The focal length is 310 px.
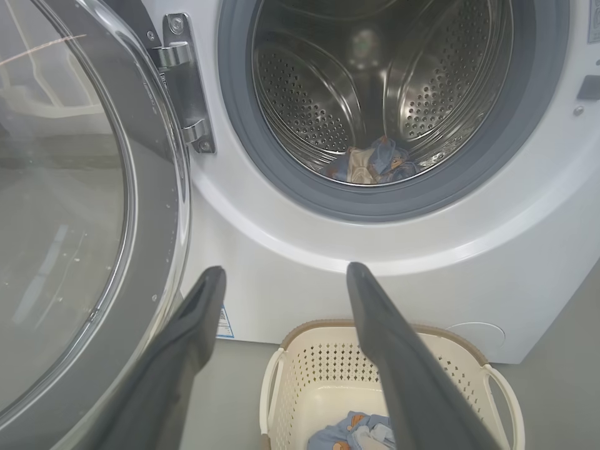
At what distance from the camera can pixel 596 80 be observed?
0.867 ft

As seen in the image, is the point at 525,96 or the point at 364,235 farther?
the point at 364,235

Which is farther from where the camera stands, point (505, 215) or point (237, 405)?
point (237, 405)

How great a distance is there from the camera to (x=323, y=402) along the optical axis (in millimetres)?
484

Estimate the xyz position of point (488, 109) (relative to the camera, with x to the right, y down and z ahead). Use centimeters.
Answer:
(19.2, -11.8, 31.1)

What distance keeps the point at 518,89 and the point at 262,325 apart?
464 millimetres

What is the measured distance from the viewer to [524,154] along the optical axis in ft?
1.036

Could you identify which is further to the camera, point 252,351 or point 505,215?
point 252,351

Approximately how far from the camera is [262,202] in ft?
1.274

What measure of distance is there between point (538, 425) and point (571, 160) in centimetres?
39.2

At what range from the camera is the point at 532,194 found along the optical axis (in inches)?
13.24

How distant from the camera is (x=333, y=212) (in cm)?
38.7

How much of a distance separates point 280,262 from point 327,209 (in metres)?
0.101

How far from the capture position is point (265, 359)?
547 mm

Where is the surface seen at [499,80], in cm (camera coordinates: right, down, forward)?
(19.2, -13.9, 29.3)

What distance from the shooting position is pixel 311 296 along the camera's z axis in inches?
18.02

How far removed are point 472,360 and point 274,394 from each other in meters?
0.261

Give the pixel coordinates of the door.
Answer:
[20, 219]
